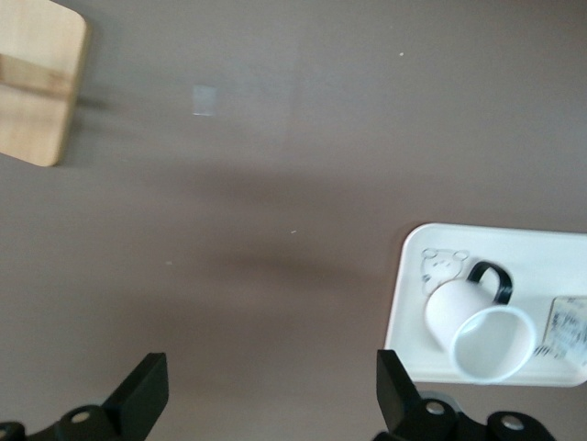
* **depth of the white cup:** 0.44m
* **gripper opening for the white cup:** 0.09m
